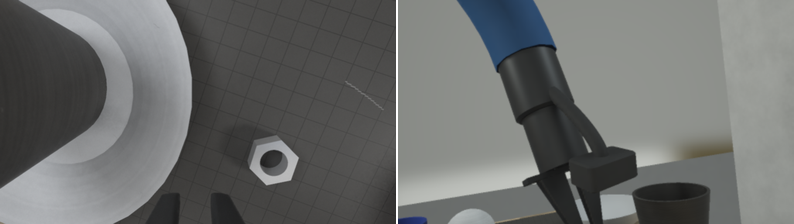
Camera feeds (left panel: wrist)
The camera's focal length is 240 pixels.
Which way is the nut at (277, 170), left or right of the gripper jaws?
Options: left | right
right
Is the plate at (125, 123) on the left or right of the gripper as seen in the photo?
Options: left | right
left
